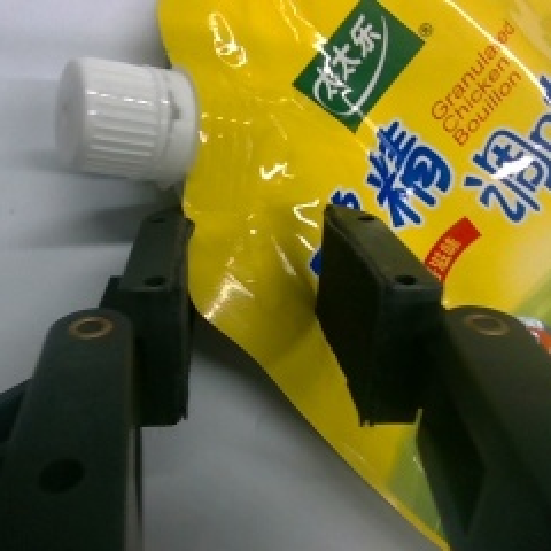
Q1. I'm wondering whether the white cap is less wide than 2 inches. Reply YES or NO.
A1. YES.

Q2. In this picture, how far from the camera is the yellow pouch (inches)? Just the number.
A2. 4.7

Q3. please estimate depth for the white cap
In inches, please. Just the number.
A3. 3.2

